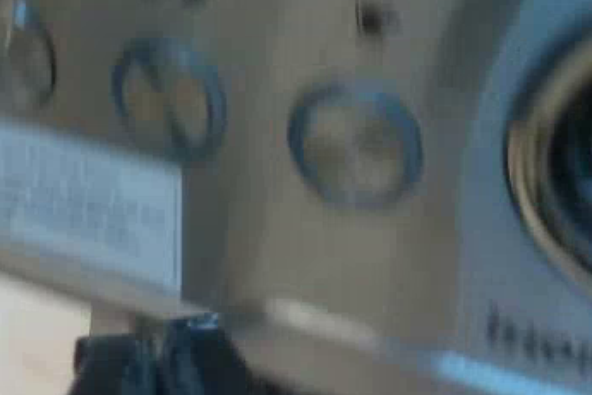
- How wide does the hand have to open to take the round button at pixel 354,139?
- 1.9 centimeters.
